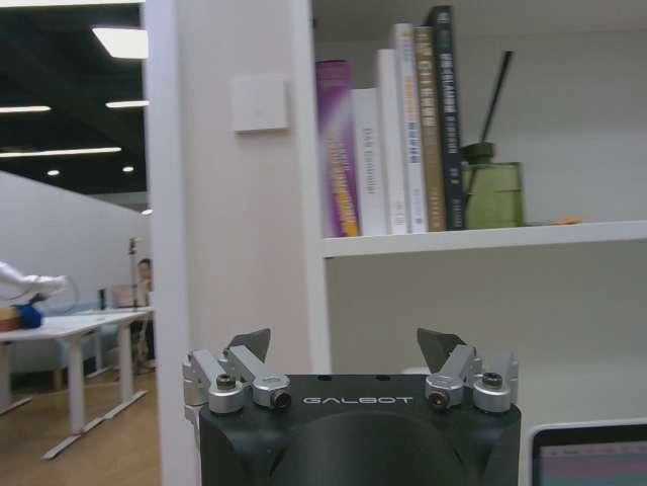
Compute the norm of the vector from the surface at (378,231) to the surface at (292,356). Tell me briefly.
Around 29.6 centimeters, point to point.

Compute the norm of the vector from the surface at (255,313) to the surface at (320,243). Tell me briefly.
Around 30.0 centimeters, point to point.

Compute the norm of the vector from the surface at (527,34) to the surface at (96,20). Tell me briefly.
Around 504.0 centimeters, point to point.

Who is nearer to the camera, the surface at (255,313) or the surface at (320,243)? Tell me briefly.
The surface at (320,243) is in front.

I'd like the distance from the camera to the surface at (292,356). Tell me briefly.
It's roughly 63.8 centimeters from the lens.

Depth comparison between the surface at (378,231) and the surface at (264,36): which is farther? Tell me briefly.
My answer is the surface at (264,36).

